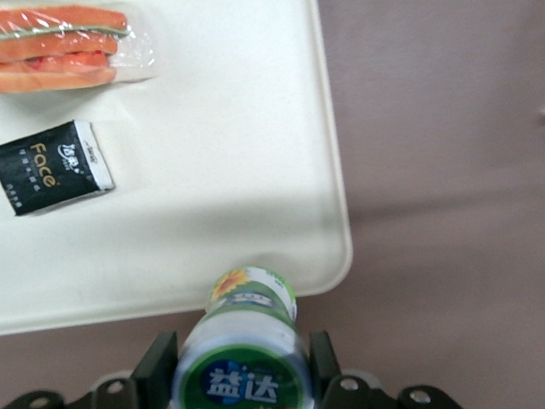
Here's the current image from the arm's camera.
Query: What's the z-distance of the black packet @ (49,166) from the camera?
Result: The black packet @ (49,166) sits about 11.0 inches away.
Query: When you look at this picture and think about how far things are from the camera, which would you say is nearer, the flat cream-white plastic tray @ (206,174) or the small round green-lidded gum canister @ (243,377)?
Result: It's the small round green-lidded gum canister.
Query: What is the depth value of the spot at (232,323)?
Result: 5.5 inches from the camera.
Query: How far is the spot at (307,74) from me, looking through this camera?
Result: Close to 11.2 inches.
Query: Hey, which is nearer the camera, the spot at (484,264) or the spot at (45,29)?
Result: That's the spot at (45,29).
Query: How far off is the spot at (278,65) from whoever took this picture?
Result: About 11.2 inches.
Query: What's the depth of the spot at (471,316) in this frame?
Result: That's 12.1 inches.
Query: Tell me if the spot at (172,263) is beyond 6 inches from the camera.
Result: Yes
